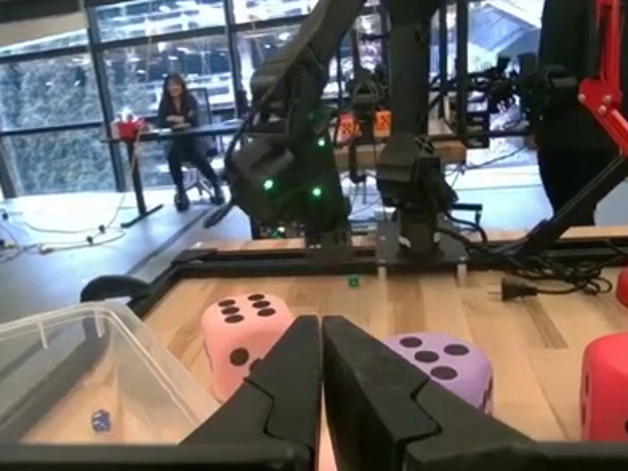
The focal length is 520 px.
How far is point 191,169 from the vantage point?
14.992 feet

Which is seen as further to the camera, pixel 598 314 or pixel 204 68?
pixel 204 68

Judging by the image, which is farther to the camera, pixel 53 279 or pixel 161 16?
pixel 161 16

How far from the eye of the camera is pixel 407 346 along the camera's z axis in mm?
385

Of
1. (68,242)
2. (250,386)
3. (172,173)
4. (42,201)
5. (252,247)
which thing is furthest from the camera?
(42,201)

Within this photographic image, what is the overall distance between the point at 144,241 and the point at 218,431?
4.119 m

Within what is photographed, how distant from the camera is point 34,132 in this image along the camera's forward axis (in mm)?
5090

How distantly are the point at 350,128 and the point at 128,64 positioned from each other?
11.972 feet

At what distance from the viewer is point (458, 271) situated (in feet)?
2.330

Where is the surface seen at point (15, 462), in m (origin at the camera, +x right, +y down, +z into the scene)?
(-0.020, 0.015, 0.033)

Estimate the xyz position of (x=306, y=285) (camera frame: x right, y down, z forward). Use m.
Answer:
(-0.012, 0.071, 0.730)

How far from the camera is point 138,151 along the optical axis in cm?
458.7

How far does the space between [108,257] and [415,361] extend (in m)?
3.661

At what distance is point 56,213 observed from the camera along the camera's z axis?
4.800 m

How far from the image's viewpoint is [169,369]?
0.246m

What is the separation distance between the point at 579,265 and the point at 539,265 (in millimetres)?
49

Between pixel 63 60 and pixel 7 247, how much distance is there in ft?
6.490

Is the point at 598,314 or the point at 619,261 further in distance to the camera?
the point at 619,261

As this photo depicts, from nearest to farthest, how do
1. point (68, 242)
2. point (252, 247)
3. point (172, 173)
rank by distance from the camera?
point (252, 247) → point (68, 242) → point (172, 173)

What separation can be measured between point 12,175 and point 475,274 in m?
5.661

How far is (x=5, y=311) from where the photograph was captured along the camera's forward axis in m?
2.921

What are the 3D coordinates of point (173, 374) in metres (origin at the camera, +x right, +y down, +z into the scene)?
(-0.067, 0.066, 0.240)

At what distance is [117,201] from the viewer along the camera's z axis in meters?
4.899
